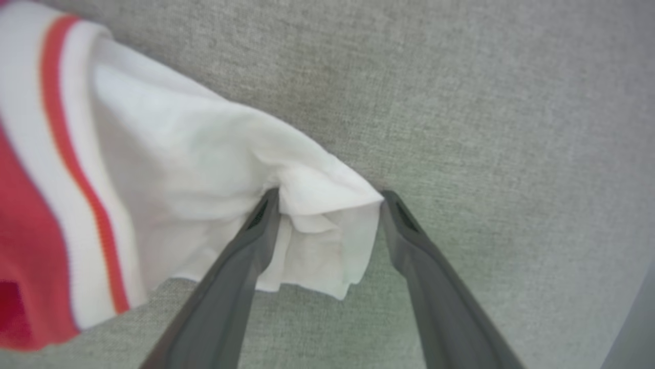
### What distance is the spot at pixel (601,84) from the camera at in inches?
4.0

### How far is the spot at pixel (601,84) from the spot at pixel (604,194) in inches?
2.2

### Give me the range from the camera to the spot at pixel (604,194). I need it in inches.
4.7

